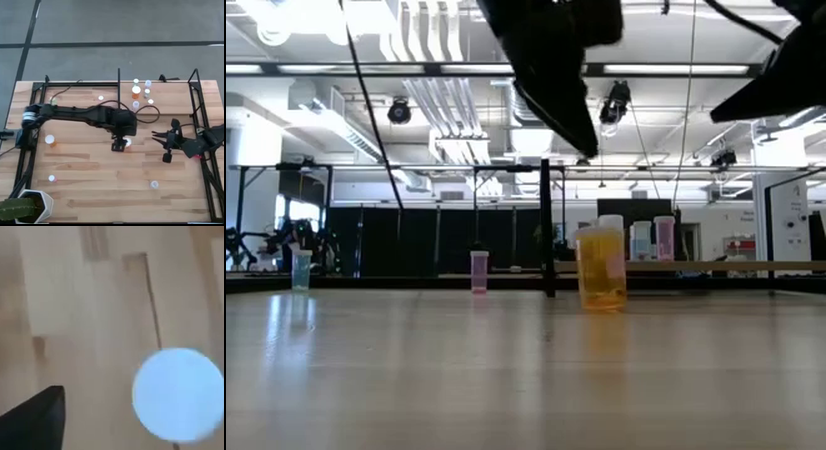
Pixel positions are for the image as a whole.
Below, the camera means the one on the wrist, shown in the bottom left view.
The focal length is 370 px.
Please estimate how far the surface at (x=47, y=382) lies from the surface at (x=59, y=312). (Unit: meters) 0.049 meters
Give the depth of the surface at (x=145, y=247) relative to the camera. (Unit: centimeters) 25.7 centimeters
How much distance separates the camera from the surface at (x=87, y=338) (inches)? 10.1 inches
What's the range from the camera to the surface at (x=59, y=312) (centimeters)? 26.1 centimeters
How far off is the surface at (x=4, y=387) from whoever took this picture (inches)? 10.3 inches
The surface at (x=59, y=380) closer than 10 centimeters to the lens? No
